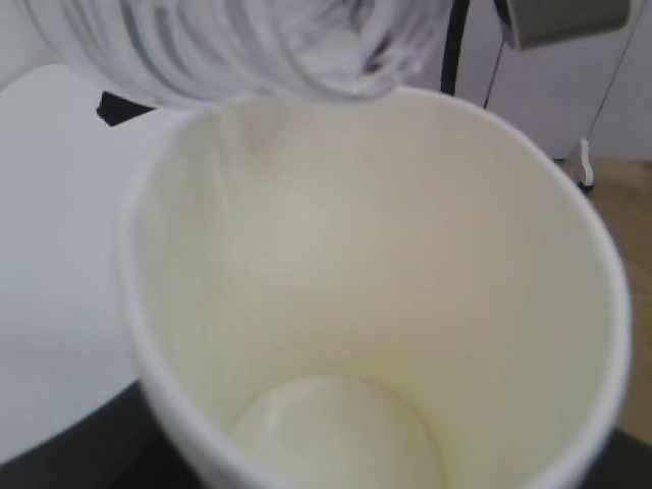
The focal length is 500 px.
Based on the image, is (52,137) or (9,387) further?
(52,137)

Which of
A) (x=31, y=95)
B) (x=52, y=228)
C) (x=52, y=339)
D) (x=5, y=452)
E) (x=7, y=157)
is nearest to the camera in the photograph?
(x=5, y=452)

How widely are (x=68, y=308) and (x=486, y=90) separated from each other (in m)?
1.58

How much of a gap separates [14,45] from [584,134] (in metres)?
1.82

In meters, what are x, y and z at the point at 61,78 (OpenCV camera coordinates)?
(-0.343, -0.193, 0.656)

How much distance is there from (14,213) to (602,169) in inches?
81.89

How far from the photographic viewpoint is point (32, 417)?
0.29 m

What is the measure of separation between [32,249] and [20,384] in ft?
0.43

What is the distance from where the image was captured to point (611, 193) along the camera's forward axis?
188.2 cm

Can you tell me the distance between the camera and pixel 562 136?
185.7cm

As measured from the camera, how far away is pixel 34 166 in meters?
0.50

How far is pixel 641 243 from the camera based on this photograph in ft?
5.45

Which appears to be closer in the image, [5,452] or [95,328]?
[5,452]

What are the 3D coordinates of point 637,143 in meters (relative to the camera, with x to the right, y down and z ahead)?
(1.171, -0.319, 1.905)

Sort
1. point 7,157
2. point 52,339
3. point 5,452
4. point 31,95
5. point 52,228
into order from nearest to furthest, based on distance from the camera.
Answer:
point 5,452, point 52,339, point 52,228, point 7,157, point 31,95

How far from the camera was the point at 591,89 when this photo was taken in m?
1.72

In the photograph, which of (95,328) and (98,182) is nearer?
(95,328)

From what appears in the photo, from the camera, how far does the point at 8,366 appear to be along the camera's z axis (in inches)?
12.56

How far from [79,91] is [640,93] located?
1.81 metres

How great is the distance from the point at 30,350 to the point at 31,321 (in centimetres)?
2.7

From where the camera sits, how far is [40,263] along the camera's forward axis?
1.289 feet

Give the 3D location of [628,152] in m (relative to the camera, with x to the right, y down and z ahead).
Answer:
(1.154, -0.289, 1.934)

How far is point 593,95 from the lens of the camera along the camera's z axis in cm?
173.4
